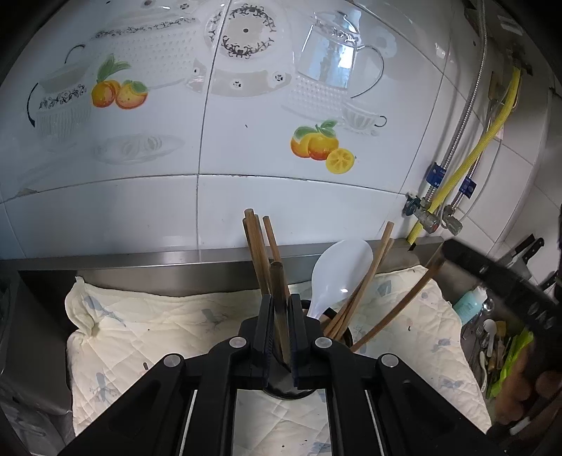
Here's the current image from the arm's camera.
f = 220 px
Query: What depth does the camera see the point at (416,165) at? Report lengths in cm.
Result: 31.4 cm
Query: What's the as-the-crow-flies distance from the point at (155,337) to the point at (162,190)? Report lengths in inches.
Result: 8.5 in
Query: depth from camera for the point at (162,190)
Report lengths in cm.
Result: 21.3 cm
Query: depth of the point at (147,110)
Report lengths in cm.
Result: 14.9 cm
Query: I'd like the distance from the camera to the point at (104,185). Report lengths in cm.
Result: 17.5 cm
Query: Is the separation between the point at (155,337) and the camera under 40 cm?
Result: Yes
